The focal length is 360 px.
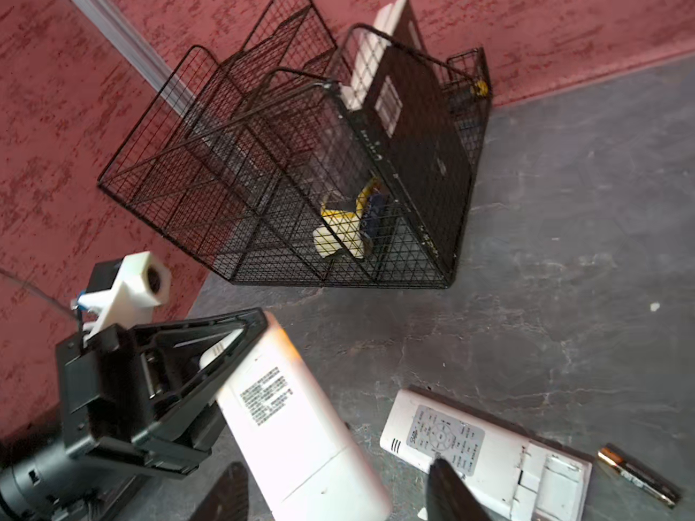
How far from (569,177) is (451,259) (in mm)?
148

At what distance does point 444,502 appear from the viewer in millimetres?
76

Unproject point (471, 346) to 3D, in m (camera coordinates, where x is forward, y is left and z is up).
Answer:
(0.352, -0.119, -0.078)

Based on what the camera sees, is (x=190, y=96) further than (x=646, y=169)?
Yes

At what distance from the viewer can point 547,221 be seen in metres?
0.383

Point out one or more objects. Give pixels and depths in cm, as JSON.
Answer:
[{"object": "batteries", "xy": [639, 474], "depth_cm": 23.9}, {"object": "white remote control", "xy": [302, 464], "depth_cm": 18.4}]

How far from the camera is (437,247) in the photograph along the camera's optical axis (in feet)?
1.224

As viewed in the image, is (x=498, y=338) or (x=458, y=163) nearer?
(x=498, y=338)

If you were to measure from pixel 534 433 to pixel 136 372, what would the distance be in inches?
11.40

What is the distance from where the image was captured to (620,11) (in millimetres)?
417

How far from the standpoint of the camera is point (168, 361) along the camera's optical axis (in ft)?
0.677

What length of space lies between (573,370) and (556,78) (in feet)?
1.213

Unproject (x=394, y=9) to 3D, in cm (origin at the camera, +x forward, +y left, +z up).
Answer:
(32.8, -4.1, 20.6)

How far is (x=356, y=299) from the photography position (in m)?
0.460

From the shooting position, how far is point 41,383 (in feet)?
1.736

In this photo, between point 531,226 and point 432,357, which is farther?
point 531,226

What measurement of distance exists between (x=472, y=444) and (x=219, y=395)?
8.00 inches

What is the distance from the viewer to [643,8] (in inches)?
16.12
